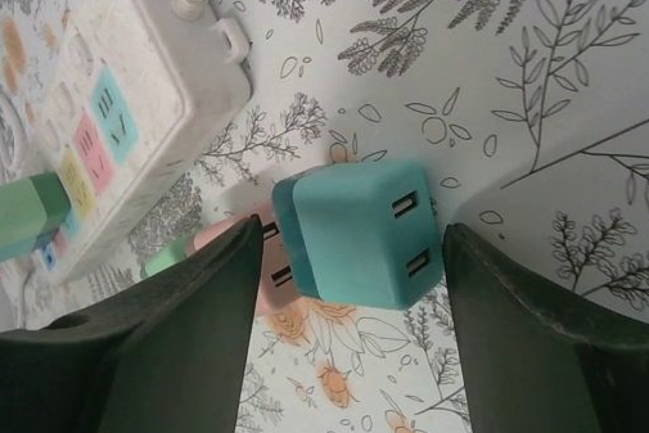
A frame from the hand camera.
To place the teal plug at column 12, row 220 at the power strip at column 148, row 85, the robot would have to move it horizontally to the right in the image.
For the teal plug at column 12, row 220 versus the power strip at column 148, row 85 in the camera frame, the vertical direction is down.
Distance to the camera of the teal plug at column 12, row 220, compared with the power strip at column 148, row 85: farther.
